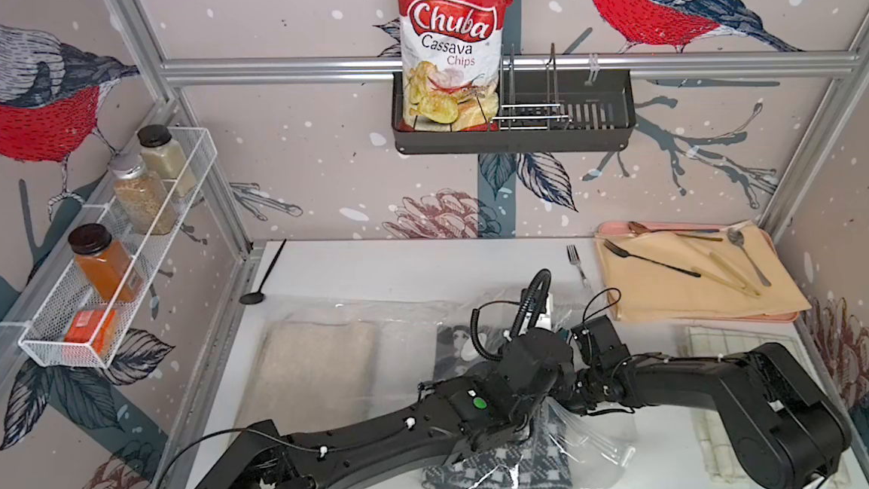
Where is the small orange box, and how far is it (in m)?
(99, 324), 0.652 m
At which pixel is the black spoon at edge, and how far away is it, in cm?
(255, 297), 114.1 cm
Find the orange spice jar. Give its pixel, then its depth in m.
(105, 267), 0.682 m
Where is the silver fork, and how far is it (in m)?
(573, 255), 1.205 m
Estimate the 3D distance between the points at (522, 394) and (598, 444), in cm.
22.9
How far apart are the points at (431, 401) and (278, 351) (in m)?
0.533
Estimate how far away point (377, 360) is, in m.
1.032
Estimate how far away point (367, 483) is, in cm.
49.9
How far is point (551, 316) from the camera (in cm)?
72.8
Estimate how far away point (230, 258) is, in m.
1.265
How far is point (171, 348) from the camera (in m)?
1.014
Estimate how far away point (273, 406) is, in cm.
92.6
